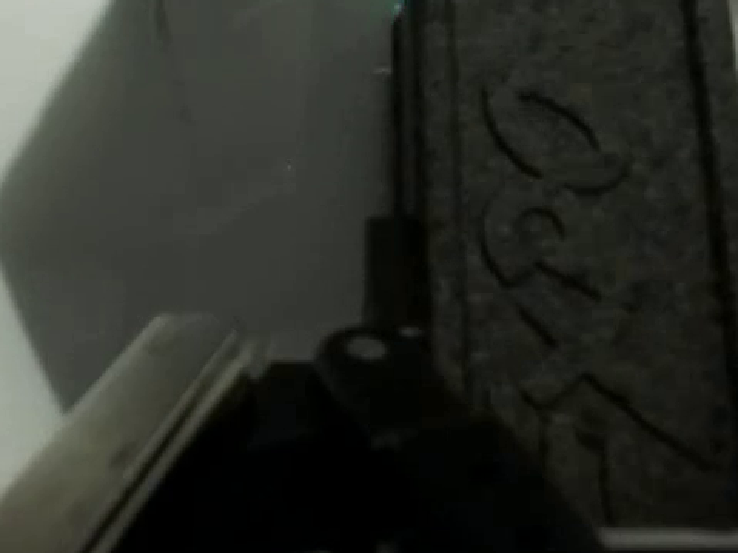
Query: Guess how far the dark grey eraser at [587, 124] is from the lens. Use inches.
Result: 6.4 in
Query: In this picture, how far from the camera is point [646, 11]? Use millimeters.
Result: 171 mm
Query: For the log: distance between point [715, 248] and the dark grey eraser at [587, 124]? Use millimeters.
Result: 25 mm
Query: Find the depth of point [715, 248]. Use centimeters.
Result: 15.6 cm
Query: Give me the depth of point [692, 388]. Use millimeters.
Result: 147 mm
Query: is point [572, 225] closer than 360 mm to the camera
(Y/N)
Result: Y
